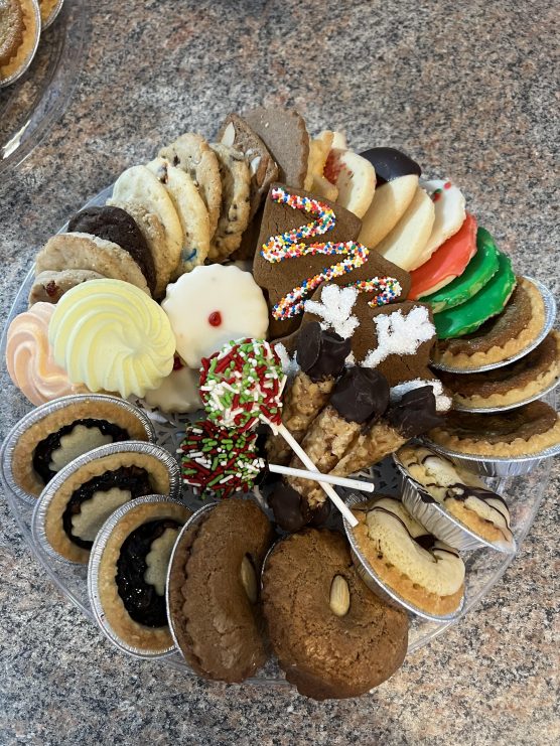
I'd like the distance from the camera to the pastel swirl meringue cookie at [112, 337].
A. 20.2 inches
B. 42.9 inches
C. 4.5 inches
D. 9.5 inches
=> A
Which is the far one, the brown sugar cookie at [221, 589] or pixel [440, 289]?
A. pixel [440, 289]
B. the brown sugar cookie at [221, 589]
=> A
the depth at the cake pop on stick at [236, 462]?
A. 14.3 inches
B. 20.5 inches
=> B
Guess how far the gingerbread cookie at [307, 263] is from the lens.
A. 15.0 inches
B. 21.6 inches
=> B
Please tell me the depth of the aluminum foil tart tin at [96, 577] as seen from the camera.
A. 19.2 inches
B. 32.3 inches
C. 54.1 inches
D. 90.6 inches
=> A
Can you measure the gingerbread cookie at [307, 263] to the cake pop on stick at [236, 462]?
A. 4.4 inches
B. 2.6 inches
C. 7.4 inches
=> A
